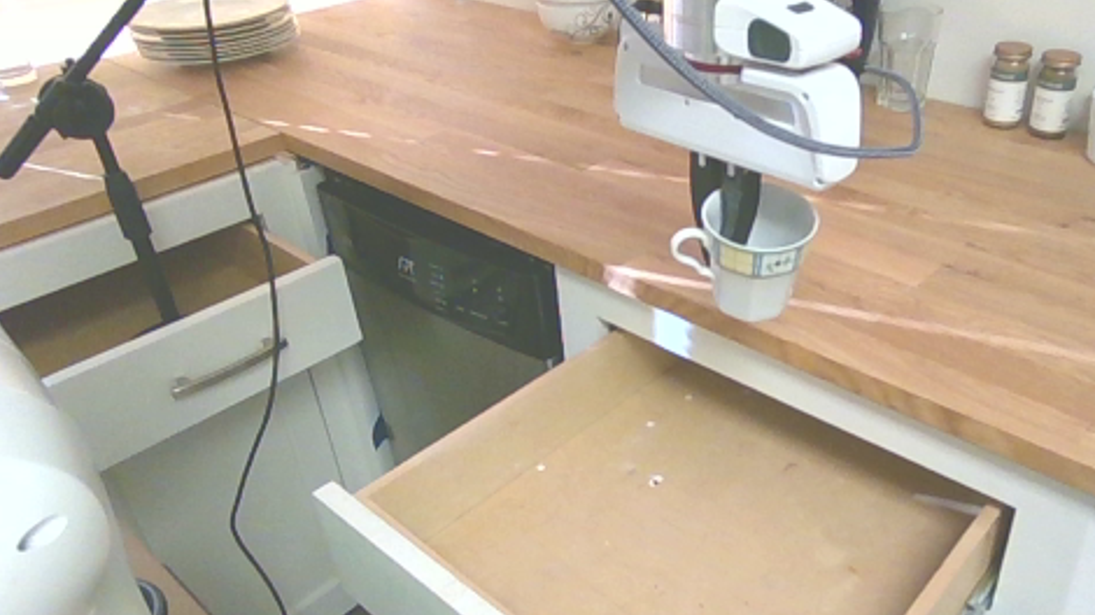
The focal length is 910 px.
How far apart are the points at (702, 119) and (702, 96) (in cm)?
1.6
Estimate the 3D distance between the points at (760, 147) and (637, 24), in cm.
14.3
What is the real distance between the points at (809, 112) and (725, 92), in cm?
7.5
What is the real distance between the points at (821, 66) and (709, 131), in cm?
10.2
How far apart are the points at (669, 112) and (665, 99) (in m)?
0.01
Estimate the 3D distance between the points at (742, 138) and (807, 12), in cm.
9.4
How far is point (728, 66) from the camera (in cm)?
59.4
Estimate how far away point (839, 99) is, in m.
0.57
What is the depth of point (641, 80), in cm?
66.3
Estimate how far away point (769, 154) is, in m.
0.61
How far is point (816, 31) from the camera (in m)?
0.55
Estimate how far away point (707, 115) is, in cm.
63.2
